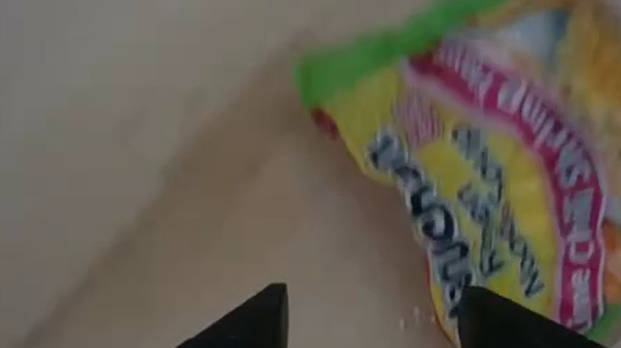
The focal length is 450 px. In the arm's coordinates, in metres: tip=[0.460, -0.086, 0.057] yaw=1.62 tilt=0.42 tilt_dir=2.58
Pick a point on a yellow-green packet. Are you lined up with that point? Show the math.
Yellow-green packet: pixel (527, 155)
Going straight down, the gripper lands at: (327, 279)
Error right in the picture ≈ 0.053 m
Error up in the picture ≈ 0.041 m
Picture right, in the arm's axes = (cos(yaw), sin(yaw)) = (cos(1.62), sin(1.62)) = (-0.049, 0.999)
Picture up, in the arm's axes = (-sin(yaw), cos(yaw)) = (-0.999, -0.049)
Move = error right · picture right + error up · picture up = 0.053 · (-0.049, 0.999) + 0.041 · (-0.999, -0.049) = (-0.044, 0.051) m
New position = tip + move = (0.460, -0.086) + (-0.044, 0.051) = (0.416, -0.035) m
Length of the move = √((-0.044)² + 0.051²) = 0.067 m
Lined up (within 0.02 m)? 0.067 ≥ 0.02, so no
